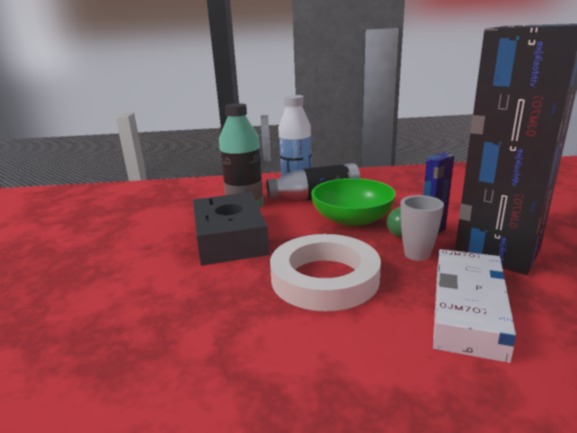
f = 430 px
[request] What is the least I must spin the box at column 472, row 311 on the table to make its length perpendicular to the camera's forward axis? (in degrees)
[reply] 71°
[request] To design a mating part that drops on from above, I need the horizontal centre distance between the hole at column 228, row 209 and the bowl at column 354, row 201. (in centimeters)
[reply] 17.0 centimeters
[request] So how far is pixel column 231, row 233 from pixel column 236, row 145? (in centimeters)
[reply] 15.7 centimeters
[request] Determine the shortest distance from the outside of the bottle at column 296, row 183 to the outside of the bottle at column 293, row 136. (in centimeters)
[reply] 0.6 centimeters
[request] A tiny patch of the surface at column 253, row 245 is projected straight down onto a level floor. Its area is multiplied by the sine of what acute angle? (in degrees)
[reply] 0°
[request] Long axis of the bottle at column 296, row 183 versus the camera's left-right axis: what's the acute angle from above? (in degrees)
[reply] 13°
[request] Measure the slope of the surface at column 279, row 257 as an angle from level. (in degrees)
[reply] 0°
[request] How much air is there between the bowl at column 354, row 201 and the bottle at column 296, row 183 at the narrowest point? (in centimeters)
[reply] 1.0 centimeters
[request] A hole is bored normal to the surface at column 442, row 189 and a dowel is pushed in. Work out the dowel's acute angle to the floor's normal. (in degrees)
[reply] 90°
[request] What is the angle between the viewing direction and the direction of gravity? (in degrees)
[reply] 66°
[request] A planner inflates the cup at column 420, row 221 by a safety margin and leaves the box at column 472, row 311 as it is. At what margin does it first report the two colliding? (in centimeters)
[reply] 2.1 centimeters
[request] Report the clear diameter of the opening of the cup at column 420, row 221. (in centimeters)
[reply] 3.8 centimeters
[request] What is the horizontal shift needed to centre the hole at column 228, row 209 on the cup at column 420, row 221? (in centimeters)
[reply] 23.5 centimeters
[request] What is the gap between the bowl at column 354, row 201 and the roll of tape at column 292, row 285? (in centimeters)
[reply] 4.6 centimeters
